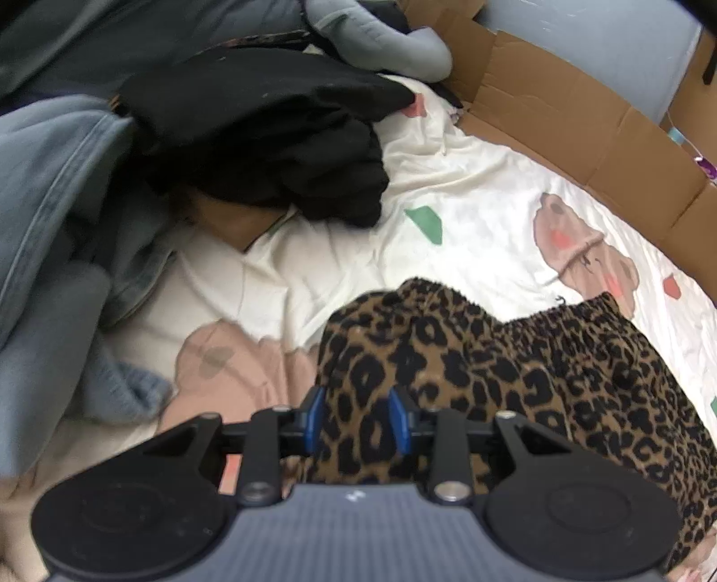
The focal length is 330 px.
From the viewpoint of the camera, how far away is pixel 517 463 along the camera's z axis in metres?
0.063

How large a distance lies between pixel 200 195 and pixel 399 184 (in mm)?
219

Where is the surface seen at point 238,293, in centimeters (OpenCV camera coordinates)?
(-9.6, -1.3, 25.3)

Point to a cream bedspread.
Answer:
(471,215)

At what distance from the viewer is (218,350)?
0.238 m

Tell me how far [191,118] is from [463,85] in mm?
584

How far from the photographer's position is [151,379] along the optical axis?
8.12 inches

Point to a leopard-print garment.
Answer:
(516, 367)

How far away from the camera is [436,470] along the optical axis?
6.3 centimetres

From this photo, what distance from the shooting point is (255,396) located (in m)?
0.224

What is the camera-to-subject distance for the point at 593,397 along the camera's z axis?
0.198 meters

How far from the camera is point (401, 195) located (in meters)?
0.353

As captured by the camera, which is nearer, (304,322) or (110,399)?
(110,399)

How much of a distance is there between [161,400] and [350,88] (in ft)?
1.020

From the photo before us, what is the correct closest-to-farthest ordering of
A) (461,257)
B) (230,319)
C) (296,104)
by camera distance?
(296,104)
(230,319)
(461,257)

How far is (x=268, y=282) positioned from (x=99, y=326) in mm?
144

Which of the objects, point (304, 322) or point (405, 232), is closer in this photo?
point (304, 322)

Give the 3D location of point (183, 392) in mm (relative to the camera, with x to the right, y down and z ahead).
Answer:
(-134, 65, 222)

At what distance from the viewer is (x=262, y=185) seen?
0.245 meters
